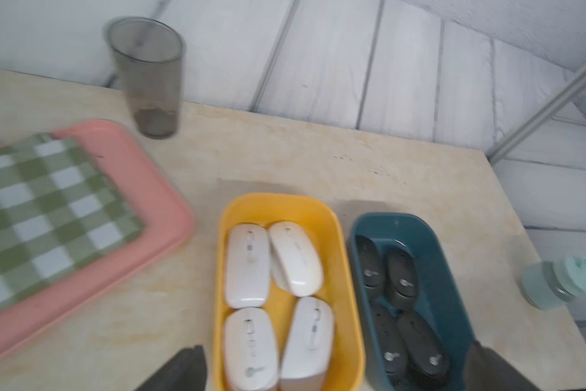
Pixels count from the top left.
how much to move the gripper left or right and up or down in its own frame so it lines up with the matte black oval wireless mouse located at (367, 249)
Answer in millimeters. 65mm right / 193mm down
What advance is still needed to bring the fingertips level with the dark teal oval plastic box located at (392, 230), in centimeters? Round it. 35cm
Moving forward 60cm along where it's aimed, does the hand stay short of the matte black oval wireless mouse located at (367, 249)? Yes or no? No
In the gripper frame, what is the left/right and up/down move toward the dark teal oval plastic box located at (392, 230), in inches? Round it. 5in right / 8in down
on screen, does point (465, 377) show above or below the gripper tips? Below
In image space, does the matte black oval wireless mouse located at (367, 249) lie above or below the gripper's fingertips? Above
